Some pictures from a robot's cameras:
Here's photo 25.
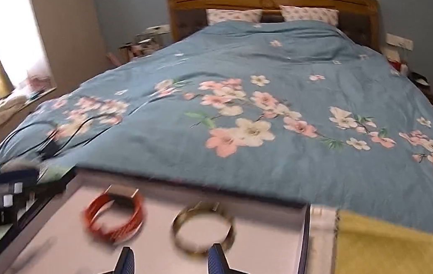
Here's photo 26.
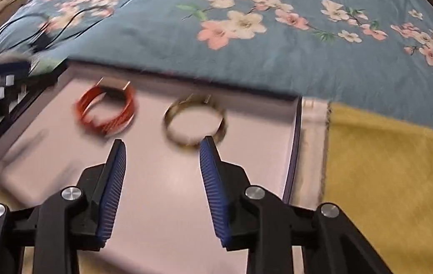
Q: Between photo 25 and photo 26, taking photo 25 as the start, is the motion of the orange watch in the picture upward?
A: yes
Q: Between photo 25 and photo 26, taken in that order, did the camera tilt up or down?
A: down
